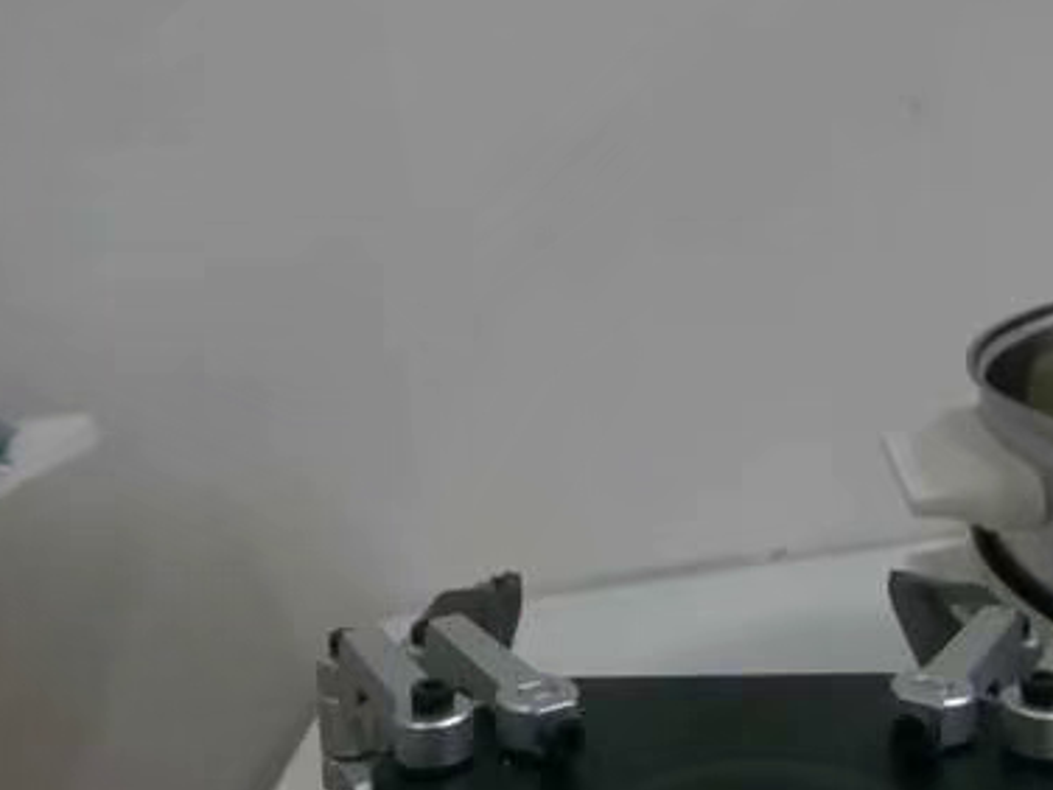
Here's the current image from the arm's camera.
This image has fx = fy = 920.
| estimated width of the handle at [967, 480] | 41 millimeters |
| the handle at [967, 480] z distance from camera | 322 millimeters |
